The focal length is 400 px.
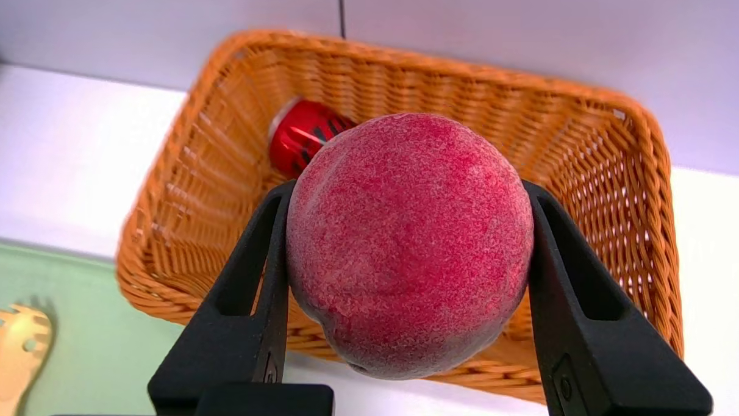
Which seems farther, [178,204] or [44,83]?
[44,83]

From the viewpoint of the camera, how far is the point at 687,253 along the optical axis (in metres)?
0.31

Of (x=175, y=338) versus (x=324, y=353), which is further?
(x=175, y=338)

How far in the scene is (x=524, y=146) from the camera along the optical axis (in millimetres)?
299

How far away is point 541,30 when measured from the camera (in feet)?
0.80

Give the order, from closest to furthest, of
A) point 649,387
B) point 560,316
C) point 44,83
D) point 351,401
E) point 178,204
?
point 649,387
point 560,316
point 178,204
point 351,401
point 44,83

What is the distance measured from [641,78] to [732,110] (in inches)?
3.05

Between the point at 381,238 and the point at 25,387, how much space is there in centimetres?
29.7

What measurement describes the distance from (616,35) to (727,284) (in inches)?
8.56

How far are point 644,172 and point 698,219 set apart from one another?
0.453 ft

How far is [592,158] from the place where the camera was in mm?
277

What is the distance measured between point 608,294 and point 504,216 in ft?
0.10

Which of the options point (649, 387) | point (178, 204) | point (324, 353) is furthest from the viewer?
point (178, 204)

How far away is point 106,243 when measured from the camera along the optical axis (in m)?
0.31

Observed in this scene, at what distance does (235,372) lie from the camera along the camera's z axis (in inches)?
2.85

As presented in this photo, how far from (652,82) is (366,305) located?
28.0 centimetres

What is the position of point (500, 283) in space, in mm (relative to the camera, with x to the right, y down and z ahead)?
(31, 18, 94)

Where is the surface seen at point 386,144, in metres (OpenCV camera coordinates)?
(0.005, -0.017, 0.104)

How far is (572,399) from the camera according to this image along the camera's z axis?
0.08m

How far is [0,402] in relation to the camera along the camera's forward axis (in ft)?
0.80

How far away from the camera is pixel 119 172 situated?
0.34 metres

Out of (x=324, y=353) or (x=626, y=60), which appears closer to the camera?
(x=324, y=353)

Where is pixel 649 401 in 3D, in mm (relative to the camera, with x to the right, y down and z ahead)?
(48, 33, 67)
